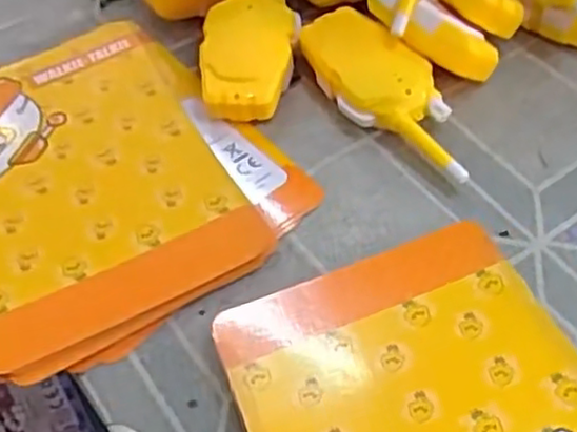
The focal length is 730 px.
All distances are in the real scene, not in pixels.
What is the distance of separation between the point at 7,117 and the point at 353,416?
0.336 meters

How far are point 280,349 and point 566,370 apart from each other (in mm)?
150

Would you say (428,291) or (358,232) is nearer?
(428,291)

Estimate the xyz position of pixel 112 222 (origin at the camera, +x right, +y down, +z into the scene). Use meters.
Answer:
(-0.109, 0.005, 0.470)

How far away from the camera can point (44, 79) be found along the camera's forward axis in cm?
55.8

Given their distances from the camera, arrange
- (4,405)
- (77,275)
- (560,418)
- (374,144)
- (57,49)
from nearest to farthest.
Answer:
(560,418)
(77,275)
(374,144)
(57,49)
(4,405)

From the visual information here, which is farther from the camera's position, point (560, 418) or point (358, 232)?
point (358, 232)

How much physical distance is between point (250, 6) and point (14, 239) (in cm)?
23.0

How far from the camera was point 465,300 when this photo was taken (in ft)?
1.294

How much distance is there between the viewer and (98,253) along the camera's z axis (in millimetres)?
458

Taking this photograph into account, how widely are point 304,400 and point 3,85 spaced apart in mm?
342

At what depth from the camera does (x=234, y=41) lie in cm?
52.7

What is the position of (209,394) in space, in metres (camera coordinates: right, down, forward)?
(-0.043, 0.099, 0.404)

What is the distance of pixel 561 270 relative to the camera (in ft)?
1.402

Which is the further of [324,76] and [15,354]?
[324,76]

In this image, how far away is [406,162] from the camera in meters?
0.488

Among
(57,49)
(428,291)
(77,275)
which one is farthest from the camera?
(57,49)

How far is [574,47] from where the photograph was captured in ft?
1.749

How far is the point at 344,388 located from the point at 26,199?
251mm

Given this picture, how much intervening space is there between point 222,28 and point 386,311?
25.5 centimetres

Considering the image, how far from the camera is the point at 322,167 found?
497mm

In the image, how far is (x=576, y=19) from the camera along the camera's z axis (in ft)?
1.675

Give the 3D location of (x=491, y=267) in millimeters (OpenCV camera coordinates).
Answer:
(116, 29, 405)
